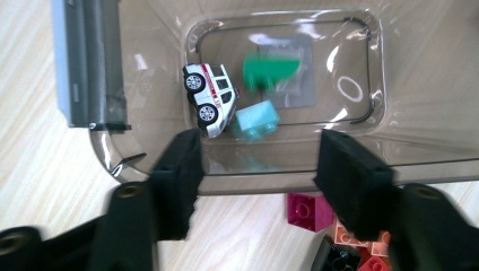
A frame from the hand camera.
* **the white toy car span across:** 38 millimeters.
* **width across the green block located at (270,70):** 46 millimeters.
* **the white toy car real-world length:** 58 millimeters.
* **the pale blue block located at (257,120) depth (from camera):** 225 millimeters.
